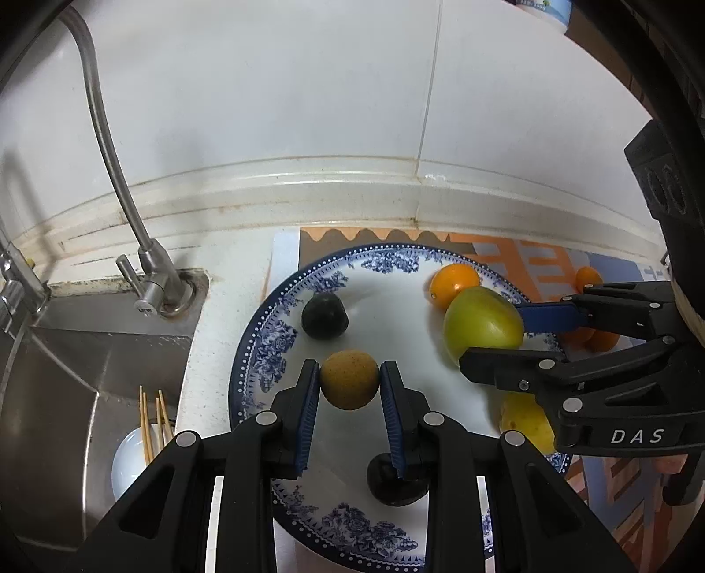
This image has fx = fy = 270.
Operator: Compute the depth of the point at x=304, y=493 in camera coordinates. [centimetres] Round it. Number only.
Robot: 10
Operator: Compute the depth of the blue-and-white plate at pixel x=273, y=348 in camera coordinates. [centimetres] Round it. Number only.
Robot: 15
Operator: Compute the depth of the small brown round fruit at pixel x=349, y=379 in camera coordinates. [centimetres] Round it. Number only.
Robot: 11
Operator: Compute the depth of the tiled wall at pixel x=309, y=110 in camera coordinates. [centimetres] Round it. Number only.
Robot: 18
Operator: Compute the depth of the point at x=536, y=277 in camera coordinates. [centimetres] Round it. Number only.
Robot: 21
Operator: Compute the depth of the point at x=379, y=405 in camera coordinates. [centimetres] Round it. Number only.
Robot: 14
